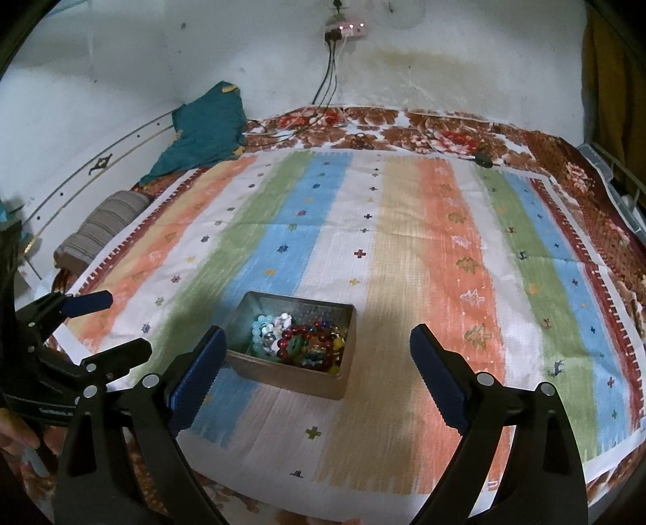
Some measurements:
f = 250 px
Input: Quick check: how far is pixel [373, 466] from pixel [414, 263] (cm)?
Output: 30.3 cm
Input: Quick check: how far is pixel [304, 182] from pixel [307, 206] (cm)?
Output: 11.9 cm
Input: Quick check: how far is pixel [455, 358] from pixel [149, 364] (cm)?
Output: 40.0 cm
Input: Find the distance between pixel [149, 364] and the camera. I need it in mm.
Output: 292 mm
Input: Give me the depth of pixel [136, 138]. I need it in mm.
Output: 826 mm
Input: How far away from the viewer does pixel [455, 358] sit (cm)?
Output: 8.2 cm
